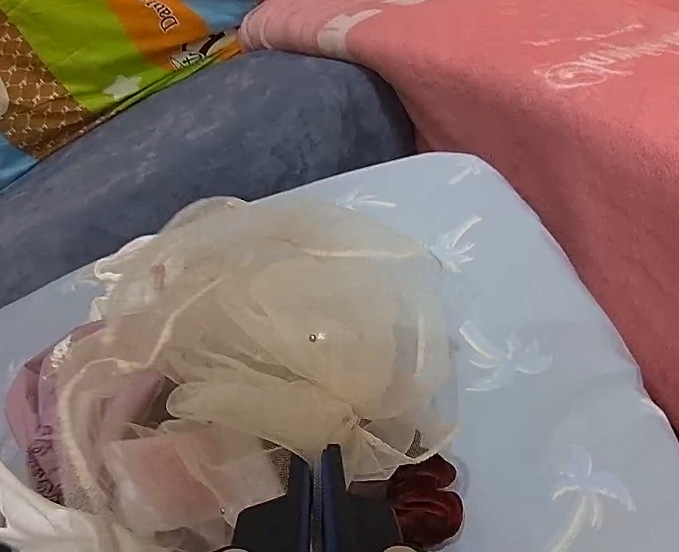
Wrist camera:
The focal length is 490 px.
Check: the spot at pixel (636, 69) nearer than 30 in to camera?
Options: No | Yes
Yes
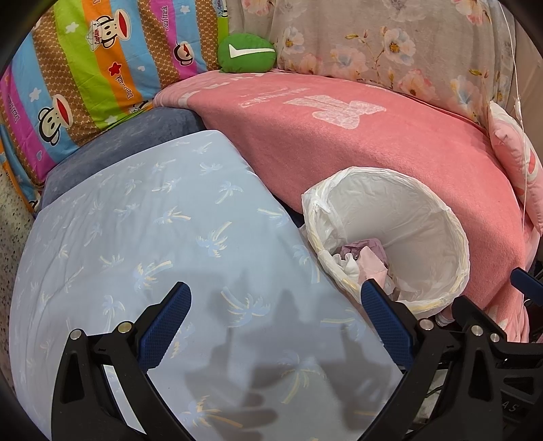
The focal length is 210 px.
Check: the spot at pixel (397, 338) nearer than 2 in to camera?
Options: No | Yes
No
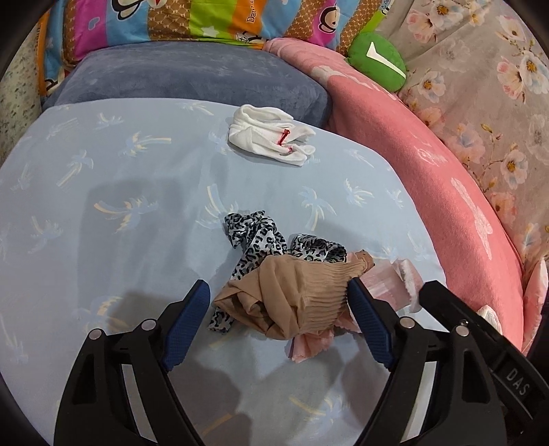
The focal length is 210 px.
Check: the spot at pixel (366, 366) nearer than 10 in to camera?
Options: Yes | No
Yes
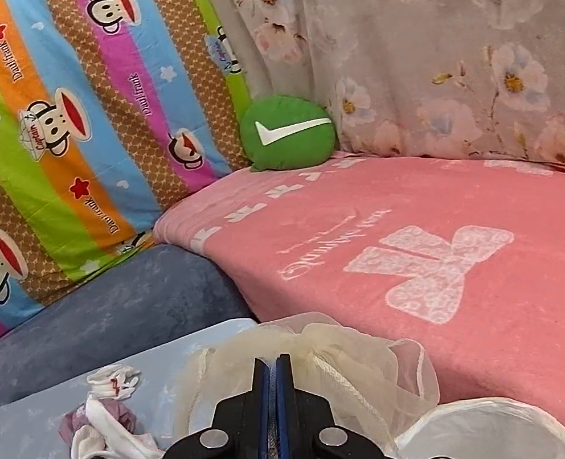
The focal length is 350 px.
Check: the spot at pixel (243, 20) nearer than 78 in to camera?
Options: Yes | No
Yes
